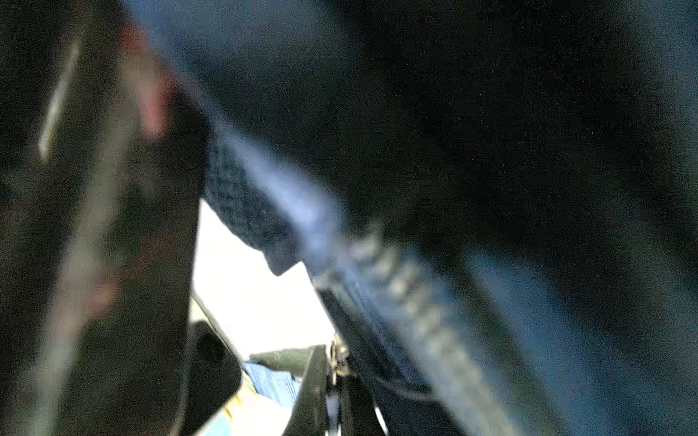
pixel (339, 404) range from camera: 6.7 cm
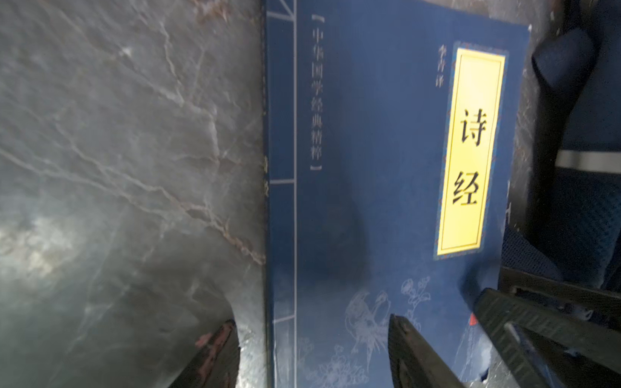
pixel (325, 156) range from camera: 9.8 cm
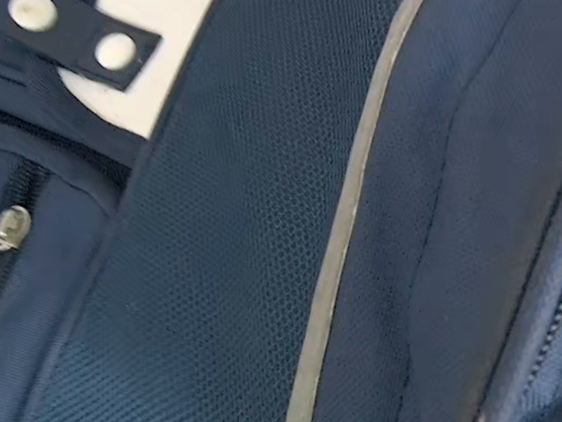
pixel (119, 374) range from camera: 17.9 cm
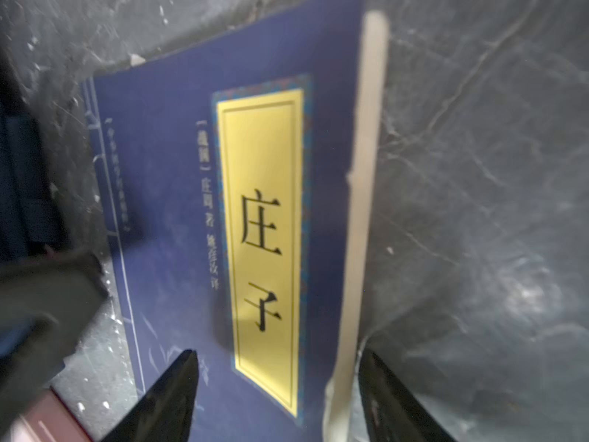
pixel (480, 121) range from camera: 6.9 cm
